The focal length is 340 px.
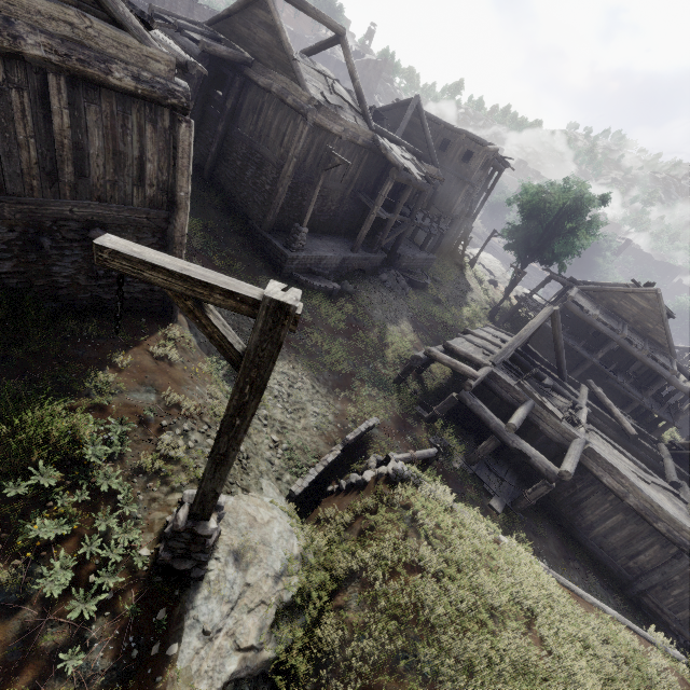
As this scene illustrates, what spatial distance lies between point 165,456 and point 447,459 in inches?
434

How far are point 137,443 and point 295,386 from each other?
6696 mm

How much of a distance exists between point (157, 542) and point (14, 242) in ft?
19.8

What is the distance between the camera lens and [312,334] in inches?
590

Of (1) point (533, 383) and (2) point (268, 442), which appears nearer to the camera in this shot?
(2) point (268, 442)

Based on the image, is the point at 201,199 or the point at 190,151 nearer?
the point at 190,151

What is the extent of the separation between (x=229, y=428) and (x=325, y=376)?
1035cm

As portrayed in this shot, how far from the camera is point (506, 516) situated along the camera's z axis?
13156 mm

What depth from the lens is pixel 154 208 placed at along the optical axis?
7668 millimetres

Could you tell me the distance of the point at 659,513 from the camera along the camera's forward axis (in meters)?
12.7

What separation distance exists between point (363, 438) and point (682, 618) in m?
13.4

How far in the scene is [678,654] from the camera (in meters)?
8.21

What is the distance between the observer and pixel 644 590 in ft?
43.0

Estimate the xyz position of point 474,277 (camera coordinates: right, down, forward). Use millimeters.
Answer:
(14380, -7458, 38188)

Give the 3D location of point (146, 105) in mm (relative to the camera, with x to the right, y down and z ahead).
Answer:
(-3703, -4465, 6422)

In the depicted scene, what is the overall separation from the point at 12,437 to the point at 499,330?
954 inches

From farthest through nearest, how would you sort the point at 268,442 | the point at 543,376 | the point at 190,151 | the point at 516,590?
the point at 543,376 > the point at 268,442 > the point at 190,151 > the point at 516,590

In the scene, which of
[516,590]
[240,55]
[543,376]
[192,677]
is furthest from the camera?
[543,376]

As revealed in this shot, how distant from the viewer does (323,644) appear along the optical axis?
5.25 metres

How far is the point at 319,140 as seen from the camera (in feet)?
53.1

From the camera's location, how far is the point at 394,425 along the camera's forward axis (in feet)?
45.9

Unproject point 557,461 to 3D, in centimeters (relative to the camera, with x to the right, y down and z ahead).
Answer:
(884, 486, 1433)

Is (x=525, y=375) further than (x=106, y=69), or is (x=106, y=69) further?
(x=525, y=375)
